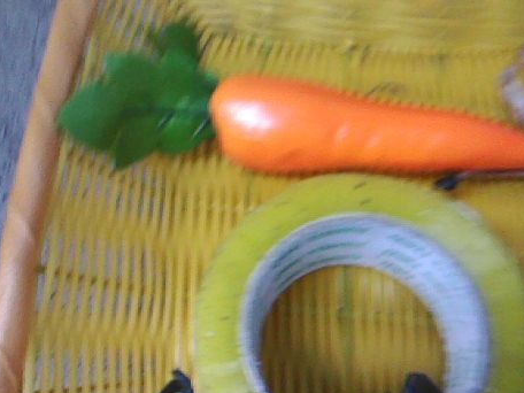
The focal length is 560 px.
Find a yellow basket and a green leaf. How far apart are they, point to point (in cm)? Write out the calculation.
Yellow basket: at (105, 253), depth ≈ 21.9 cm
Green leaf: at (90, 114), depth ≈ 21.3 cm
Offset across the image ≈ 5.2 cm
Depth offset = 21.9 - 21.3 = 0.6 cm
Distance = sqrt(offset across the image^2 + depth offset^2) = sqrt(5.2^2 + 0.6^2) = 5.2 cm
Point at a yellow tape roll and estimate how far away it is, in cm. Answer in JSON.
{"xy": [388, 224], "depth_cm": 19.9}
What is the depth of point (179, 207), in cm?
25.0
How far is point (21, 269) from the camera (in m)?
0.19
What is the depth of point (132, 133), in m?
0.23
